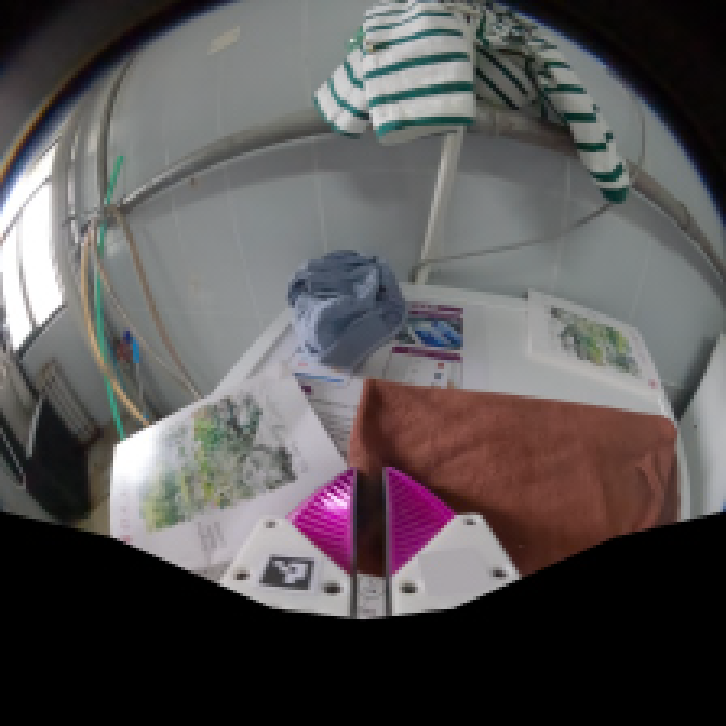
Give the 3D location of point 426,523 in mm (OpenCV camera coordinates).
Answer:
(25, 63, 97)

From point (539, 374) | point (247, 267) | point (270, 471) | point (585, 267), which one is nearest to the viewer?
point (270, 471)

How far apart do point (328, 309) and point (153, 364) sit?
1140mm

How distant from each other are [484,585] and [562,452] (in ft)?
0.567

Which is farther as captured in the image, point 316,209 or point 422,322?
point 316,209

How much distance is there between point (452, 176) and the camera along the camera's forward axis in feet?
0.851

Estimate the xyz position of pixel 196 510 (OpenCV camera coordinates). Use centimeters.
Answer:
(-13.0, 11.5, 16.8)

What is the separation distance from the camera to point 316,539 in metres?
0.086

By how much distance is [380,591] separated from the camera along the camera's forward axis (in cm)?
13.5

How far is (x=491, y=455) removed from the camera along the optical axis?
18.5 cm

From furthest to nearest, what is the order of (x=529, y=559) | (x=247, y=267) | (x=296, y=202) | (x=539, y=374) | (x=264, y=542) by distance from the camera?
1. (x=247, y=267)
2. (x=296, y=202)
3. (x=539, y=374)
4. (x=529, y=559)
5. (x=264, y=542)

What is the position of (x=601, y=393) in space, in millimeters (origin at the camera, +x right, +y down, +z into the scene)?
(274, 36, 237)

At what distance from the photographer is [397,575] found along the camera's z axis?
6.8cm

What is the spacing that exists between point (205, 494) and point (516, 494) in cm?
23.1

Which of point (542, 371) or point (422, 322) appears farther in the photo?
point (422, 322)

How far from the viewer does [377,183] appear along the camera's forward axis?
1.231 ft

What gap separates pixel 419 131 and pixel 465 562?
24.6 cm

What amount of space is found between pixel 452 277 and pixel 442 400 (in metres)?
0.279

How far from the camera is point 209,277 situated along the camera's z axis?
23.60 inches

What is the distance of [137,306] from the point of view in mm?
778

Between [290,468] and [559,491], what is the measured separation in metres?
0.204

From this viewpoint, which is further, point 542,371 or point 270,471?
point 542,371

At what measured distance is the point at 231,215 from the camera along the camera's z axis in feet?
1.563
